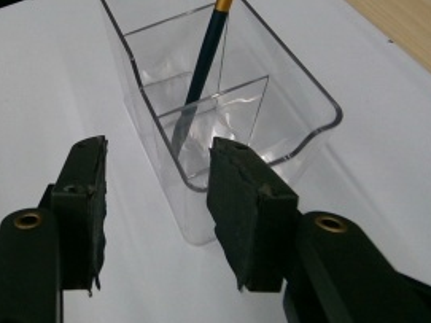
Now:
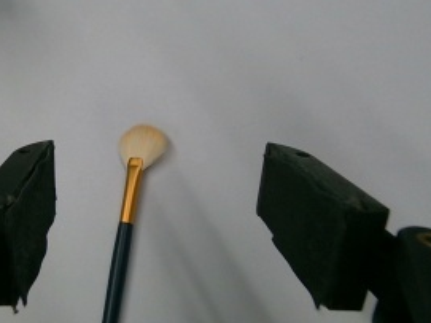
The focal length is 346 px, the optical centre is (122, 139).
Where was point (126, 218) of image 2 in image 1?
out of view
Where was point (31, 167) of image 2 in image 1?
on the gripper
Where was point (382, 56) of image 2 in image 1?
out of view
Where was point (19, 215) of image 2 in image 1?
on the gripper
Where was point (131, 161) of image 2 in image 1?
out of view
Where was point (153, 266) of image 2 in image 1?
out of view
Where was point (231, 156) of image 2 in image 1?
out of view
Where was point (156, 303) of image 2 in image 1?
out of view
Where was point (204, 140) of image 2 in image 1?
out of view
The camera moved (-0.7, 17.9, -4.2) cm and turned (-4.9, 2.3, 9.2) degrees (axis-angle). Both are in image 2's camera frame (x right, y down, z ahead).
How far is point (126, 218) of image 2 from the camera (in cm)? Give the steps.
In image 1: out of view, so can't triangulate
Depth by eye ≈ 17.5 cm
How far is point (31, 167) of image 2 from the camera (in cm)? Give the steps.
In image 1: it moves with the camera, so can't triangulate
Depth by eye ≈ 8.3 cm
